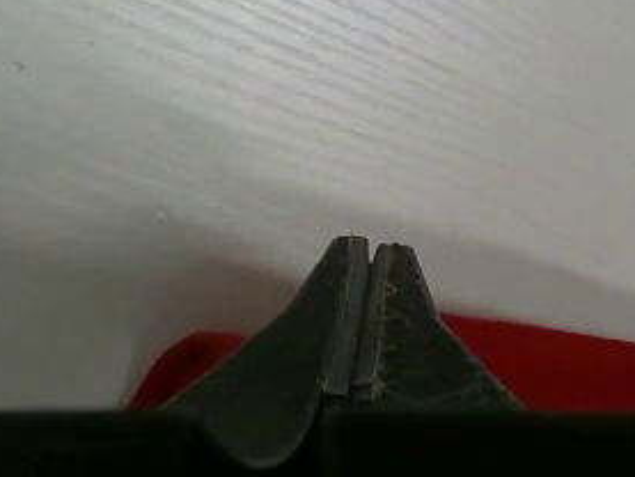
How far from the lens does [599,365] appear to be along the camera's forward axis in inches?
9.42

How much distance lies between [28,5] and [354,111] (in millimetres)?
73

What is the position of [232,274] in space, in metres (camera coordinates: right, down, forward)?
(-0.019, 0.008, 0.207)

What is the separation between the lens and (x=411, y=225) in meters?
0.218

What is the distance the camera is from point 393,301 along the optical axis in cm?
11.2

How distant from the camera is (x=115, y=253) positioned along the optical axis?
19.8 cm

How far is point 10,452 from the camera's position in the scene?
3.5 cm

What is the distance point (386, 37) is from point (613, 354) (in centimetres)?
10.8

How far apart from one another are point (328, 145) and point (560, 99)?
6.3cm

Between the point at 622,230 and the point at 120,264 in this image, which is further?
the point at 622,230

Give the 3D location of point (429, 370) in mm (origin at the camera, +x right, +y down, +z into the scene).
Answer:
(11, 13, 90)

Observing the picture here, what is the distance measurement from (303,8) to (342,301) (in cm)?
10.5

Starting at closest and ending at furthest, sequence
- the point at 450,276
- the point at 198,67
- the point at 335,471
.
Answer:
the point at 335,471 → the point at 198,67 → the point at 450,276

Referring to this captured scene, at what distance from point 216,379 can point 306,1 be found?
12.7 centimetres

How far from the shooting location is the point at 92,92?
19.0 centimetres

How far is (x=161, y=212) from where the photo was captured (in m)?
0.199

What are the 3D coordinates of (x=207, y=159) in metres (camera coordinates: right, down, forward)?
(-0.024, -0.018, 0.200)

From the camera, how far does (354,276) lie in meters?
0.124

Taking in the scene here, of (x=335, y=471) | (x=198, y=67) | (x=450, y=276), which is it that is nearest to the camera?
(x=335, y=471)

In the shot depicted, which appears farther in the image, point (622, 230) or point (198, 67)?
point (622, 230)

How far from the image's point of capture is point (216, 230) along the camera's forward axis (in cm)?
20.4

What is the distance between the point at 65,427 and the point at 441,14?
0.187 meters

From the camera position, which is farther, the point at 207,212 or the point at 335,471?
the point at 207,212
